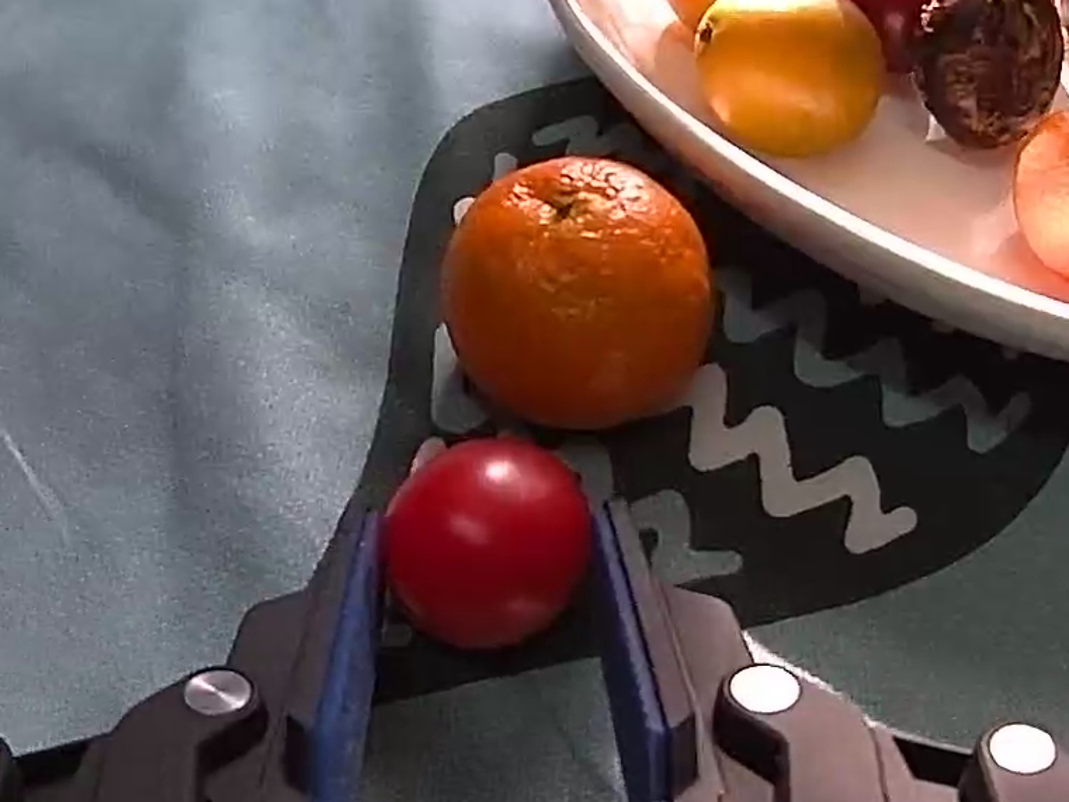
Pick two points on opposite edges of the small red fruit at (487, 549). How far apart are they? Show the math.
Real span ≈ 3.1 cm
Edge pixels: (476, 439), (499, 651)
Span in the image = √((499 - 476)² + (651 - 439)²) = 213 px
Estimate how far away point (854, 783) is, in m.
0.062
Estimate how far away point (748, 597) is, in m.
0.129
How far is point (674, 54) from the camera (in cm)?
20.6
